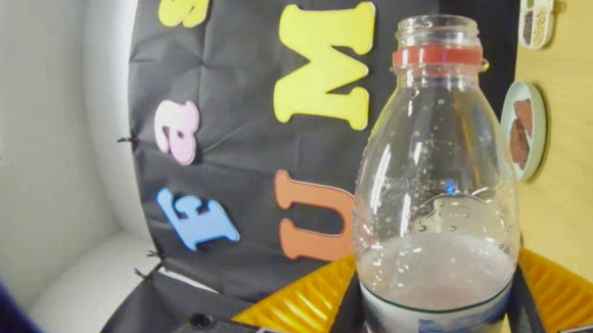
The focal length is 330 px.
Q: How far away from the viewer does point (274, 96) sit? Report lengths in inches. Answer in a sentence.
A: I'd estimate 36.7in.
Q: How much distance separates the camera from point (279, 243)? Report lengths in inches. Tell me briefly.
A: Maybe 42.9in.
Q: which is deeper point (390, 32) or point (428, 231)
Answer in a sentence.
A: I'd go with point (390, 32).
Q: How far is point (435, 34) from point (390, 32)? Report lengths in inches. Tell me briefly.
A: Estimated: 28.7in.
